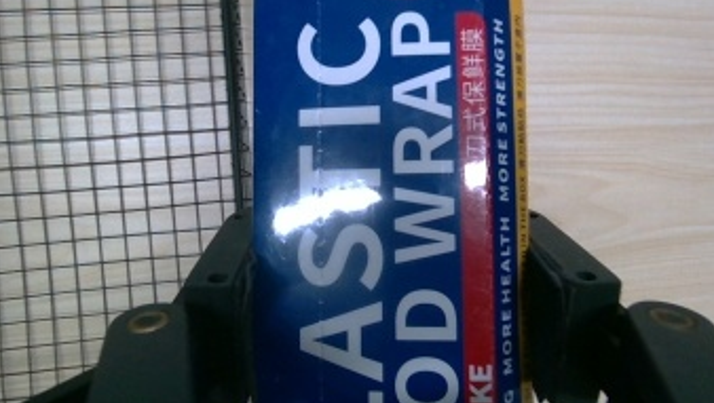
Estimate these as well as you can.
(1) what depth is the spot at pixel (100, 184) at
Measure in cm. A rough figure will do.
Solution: 23 centimeters
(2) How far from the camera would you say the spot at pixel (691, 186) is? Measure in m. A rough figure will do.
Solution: 0.28 meters
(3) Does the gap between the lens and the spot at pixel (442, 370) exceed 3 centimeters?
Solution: yes
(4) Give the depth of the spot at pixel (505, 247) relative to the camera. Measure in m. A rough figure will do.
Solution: 0.08 meters
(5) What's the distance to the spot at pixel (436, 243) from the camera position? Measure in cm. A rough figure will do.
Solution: 8 centimeters
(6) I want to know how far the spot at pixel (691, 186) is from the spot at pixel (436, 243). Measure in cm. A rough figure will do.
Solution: 28 centimeters
